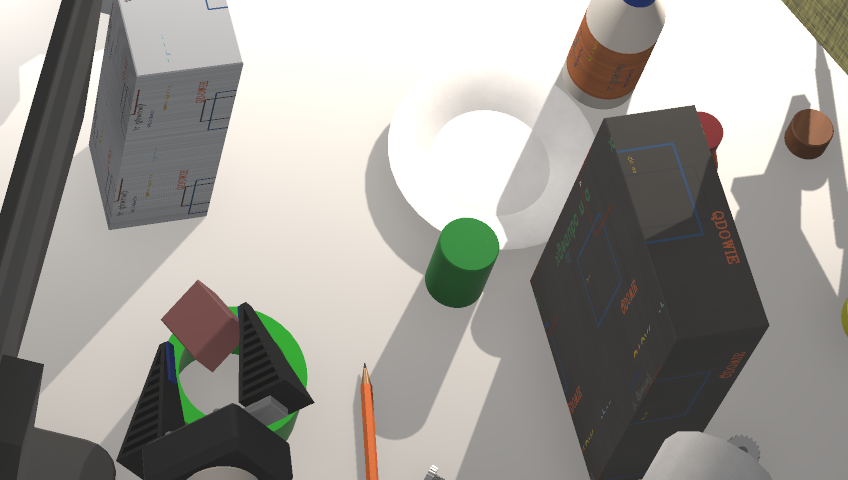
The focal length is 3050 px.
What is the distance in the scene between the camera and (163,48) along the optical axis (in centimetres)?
199.8

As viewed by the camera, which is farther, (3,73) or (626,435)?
(3,73)

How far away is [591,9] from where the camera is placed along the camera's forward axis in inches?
87.28

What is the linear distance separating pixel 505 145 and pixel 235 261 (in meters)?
0.227

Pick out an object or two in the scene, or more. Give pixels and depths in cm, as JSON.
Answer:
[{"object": "box", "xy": [646, 291], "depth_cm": 197.7}]

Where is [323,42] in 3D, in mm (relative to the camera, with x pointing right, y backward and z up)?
(-75, -2276, 147)

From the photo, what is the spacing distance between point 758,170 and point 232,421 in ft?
2.257

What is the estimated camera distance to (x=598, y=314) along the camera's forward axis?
207.5 centimetres

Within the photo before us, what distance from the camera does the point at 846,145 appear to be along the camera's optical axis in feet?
7.598

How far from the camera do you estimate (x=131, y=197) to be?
2134mm

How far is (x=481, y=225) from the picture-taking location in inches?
84.98

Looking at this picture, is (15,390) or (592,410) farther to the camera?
(592,410)

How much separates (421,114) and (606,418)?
11.59 inches

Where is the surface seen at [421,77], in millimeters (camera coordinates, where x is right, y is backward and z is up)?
(-2, -2277, 121)

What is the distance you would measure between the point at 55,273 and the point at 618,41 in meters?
0.438

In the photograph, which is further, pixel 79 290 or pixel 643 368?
pixel 79 290

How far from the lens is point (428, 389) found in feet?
7.076

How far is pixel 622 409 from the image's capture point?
205.7 centimetres
